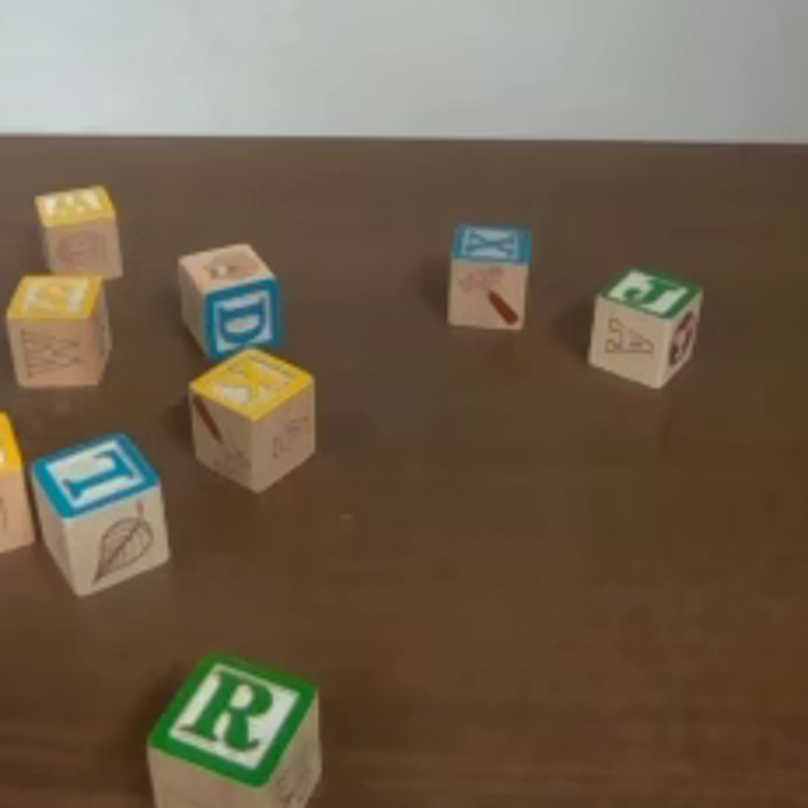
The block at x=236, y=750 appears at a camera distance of 10in.
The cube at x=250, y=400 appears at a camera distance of 14in.
